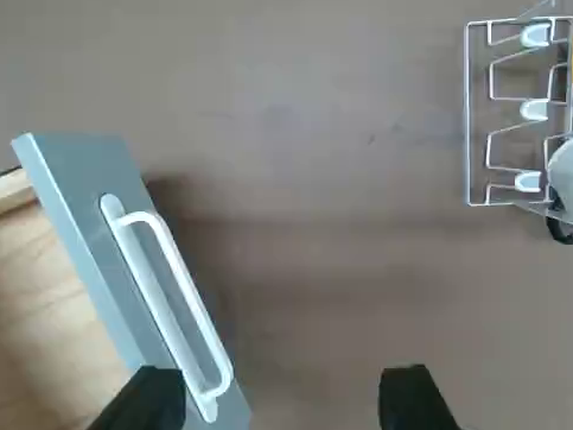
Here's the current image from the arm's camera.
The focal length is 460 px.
Prompt: How wide is the pale bar handle, for grasping purposes in inches? Return JSON.
Response: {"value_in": 1.6}

Prompt: Tell me how long the pale bar handle is, end to end. (Unit: inches) Return JSON.
Response: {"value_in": 6.6}

Prompt: How far away does the pale bar handle sit from the point where this was shot in inches? Return JSON.
Response: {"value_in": 14.7}

